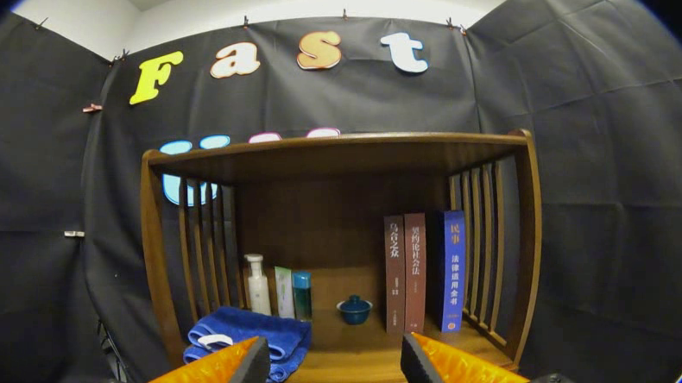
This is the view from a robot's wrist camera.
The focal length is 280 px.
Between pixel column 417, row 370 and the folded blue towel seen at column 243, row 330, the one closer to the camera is pixel column 417, row 370.
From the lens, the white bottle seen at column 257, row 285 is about 54.6 centimetres away.
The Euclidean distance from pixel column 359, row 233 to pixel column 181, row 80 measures 108.7 centimetres.
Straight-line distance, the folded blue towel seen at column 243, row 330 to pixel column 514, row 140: 53.5 centimetres.
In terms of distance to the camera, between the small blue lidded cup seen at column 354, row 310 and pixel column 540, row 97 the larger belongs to pixel column 540, row 97.
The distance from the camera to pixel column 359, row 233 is 66.8 centimetres.
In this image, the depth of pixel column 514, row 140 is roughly 33.9 centimetres.
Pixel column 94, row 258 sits 89.1 centimetres from the camera.
